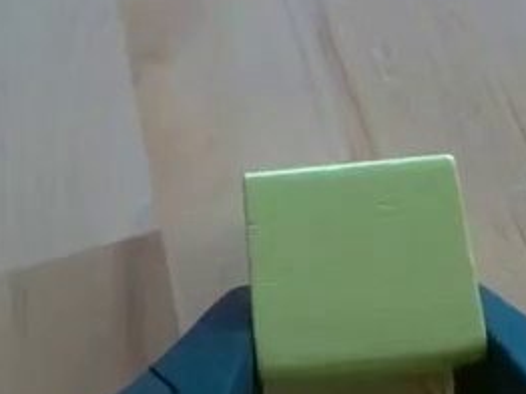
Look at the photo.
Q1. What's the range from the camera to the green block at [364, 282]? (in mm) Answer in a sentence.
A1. The distance between the lens and the green block at [364, 282] is 85 millimetres.

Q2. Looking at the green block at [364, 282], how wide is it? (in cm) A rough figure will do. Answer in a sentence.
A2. In reality, the green block at [364, 282] is 3 centimetres wide.

